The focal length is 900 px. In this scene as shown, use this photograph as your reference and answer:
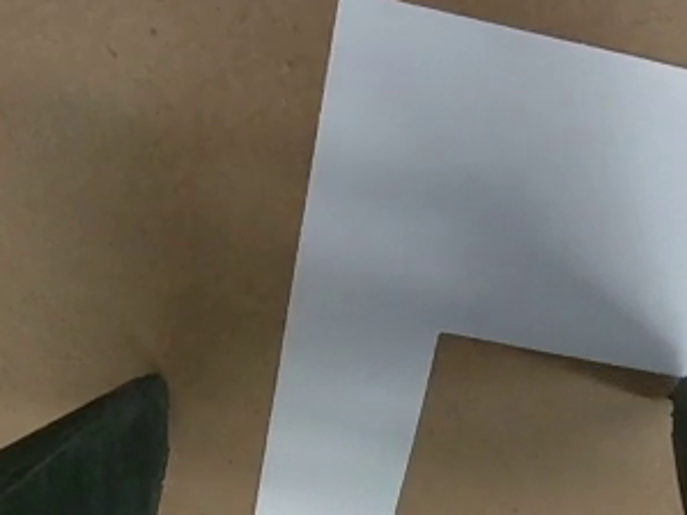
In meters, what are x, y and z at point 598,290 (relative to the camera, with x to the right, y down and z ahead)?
(0.041, 0.005, 0.142)

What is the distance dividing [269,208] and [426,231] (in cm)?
2.4

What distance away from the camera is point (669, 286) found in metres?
0.141

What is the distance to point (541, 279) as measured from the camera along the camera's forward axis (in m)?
0.142

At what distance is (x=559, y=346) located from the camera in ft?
0.482

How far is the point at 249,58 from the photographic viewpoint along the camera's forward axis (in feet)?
0.434

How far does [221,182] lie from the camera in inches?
5.54

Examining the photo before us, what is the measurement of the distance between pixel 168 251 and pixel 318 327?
2.6 centimetres

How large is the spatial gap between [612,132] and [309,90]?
1.78 inches

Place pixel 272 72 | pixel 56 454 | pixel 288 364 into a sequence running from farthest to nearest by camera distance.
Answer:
pixel 288 364, pixel 272 72, pixel 56 454

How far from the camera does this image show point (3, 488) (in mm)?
101

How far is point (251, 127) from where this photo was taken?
0.137 m

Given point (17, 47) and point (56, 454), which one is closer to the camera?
point (56, 454)

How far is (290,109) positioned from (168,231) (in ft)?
0.091

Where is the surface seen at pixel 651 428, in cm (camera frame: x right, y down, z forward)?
(5.4, 3.0, 15.3)

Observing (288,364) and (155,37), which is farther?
(288,364)

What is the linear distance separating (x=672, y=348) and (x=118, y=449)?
0.089 m

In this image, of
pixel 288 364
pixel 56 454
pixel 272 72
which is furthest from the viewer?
pixel 288 364

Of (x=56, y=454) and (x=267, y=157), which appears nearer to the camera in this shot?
(x=56, y=454)

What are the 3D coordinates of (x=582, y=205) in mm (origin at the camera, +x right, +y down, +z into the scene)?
(37, -8, 137)

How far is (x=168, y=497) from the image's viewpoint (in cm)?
16.7

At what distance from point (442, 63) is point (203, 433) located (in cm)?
7.6

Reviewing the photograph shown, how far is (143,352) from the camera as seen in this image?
6.08 inches
